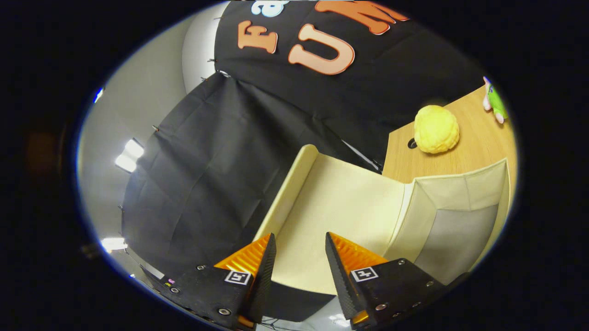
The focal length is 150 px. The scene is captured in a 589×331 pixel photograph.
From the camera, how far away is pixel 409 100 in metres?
0.457

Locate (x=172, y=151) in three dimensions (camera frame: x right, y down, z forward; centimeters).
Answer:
(-88.4, -15.7, 76.9)

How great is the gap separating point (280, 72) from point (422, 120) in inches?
31.65

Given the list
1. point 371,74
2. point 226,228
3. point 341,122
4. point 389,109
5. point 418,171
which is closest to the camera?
point 418,171

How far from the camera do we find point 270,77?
2.561 ft

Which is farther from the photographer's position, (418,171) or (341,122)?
(341,122)

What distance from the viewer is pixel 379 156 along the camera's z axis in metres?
0.899

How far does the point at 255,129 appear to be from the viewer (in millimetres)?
840

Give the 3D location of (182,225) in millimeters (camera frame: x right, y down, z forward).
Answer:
(-712, 382, 657)

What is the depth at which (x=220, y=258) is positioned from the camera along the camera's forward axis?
0.645m

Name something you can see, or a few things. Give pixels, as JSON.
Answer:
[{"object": "wooden table", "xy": [479, 142]}, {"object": "cream fabric storage box", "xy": [464, 191]}, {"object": "yellow plush ball", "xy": [436, 129]}]

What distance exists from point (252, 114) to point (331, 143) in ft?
1.740

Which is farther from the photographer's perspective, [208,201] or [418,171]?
[208,201]

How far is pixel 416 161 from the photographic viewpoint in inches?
15.58

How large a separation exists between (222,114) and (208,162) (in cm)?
40.1

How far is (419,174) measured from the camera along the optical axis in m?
0.363

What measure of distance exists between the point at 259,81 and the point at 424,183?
111.8cm

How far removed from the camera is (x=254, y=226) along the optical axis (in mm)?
732
